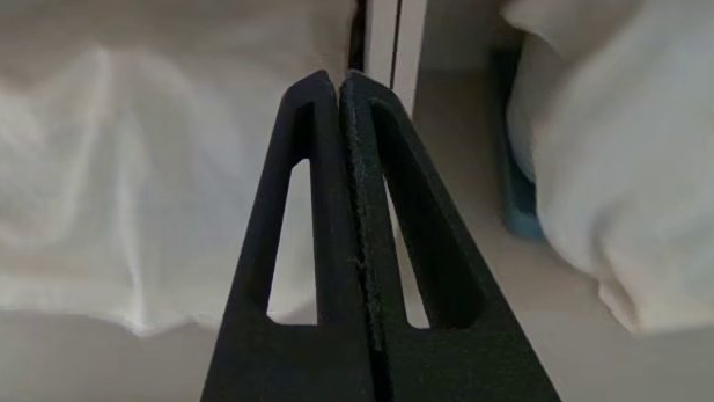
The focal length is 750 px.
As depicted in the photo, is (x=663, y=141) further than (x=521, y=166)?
No

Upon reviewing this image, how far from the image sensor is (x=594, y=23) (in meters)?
0.643

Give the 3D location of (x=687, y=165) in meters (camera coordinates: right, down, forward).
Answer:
(0.293, -0.034, 0.705)

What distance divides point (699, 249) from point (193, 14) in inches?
21.05

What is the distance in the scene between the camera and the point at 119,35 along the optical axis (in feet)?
2.177

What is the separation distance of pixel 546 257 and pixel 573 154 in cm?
14.8

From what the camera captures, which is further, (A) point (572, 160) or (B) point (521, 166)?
(B) point (521, 166)

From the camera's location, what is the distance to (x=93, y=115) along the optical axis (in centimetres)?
67.9

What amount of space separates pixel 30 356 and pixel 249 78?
47.8cm

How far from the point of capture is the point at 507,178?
0.837 metres

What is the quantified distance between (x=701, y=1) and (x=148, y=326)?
1.887ft

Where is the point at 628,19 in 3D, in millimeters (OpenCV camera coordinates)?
(213, -145, 607)

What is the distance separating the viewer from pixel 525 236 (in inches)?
32.16

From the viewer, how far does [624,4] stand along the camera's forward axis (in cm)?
61.3

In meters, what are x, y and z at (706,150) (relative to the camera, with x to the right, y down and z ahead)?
(0.304, -0.047, 0.692)

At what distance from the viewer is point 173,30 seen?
0.678 metres

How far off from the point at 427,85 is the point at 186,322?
0.400m

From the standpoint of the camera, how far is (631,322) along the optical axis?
30.05 inches

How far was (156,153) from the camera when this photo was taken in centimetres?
69.9

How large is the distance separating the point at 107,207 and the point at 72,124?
9.1 centimetres
